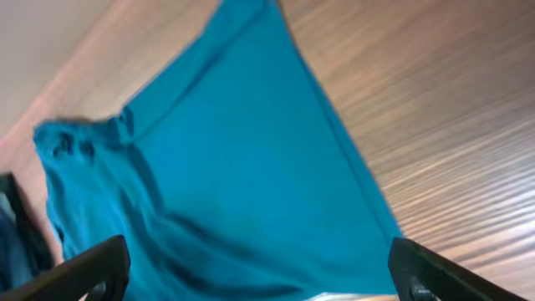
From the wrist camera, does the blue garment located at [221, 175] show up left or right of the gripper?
left

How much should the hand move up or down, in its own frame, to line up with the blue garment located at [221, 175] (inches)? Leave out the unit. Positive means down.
6.2

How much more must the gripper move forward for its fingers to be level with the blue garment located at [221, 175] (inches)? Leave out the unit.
12.9

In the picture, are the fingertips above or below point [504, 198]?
below

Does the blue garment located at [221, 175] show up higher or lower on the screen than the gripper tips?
higher

